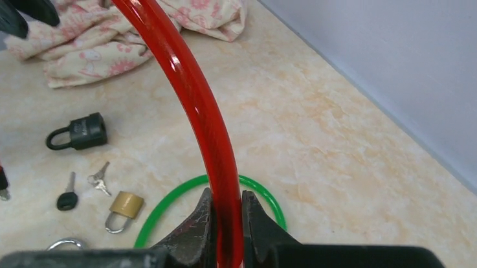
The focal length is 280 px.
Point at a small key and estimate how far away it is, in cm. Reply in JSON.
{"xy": [68, 199], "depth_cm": 39.5}
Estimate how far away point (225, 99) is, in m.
0.529
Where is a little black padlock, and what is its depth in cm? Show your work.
Location: (85, 129)
Edges: (46, 142), (105, 127)
Size in the image = √((105 − 46)² + (142 − 127)²) = 61 px
Physical size ≈ 9.2 cm
Depth = focal length × physical size / size in the image = 280 × 9.2 / 61 = 42.2 cm
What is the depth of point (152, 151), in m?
0.455
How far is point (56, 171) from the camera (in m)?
0.424
